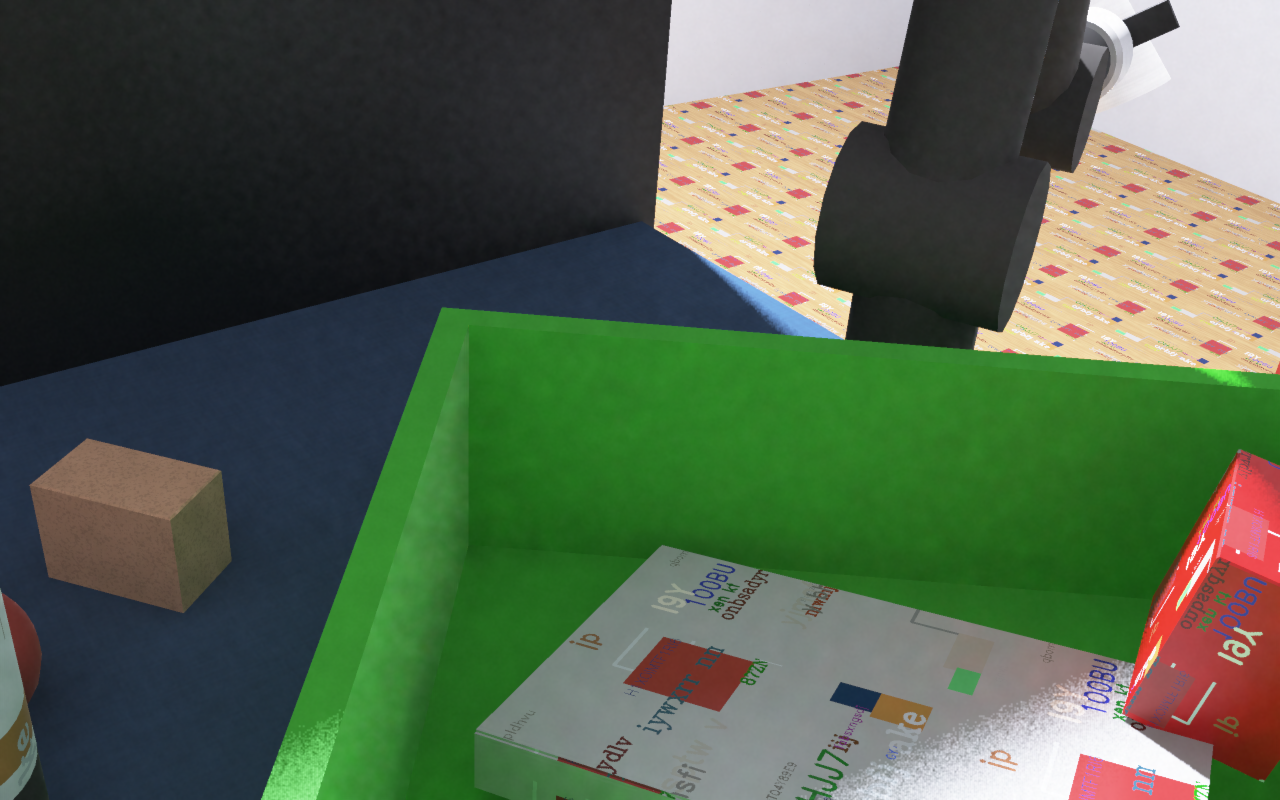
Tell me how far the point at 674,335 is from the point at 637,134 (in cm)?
38.7

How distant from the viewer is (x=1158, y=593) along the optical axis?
0.535 meters

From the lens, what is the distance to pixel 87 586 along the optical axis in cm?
58.7

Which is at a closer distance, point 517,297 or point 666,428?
point 666,428

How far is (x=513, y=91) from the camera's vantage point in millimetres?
844

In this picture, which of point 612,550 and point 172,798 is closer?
point 172,798

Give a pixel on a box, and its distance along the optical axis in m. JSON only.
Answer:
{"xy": [1220, 627], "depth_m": 0.453}

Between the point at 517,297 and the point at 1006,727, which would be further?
the point at 517,297

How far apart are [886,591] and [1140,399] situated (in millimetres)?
142

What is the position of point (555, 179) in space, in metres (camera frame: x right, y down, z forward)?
(-0.057, -0.148, 0.898)

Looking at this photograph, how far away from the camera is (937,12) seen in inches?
23.04

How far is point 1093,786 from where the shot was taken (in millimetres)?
449

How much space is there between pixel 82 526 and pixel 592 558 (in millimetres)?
223

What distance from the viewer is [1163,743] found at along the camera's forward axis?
47.4 cm

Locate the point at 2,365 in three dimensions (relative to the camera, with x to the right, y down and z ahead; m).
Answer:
(-0.341, -0.018, 0.717)

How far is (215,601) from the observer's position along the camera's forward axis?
586mm

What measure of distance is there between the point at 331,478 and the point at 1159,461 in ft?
1.284

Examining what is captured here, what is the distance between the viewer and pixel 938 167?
0.599 meters
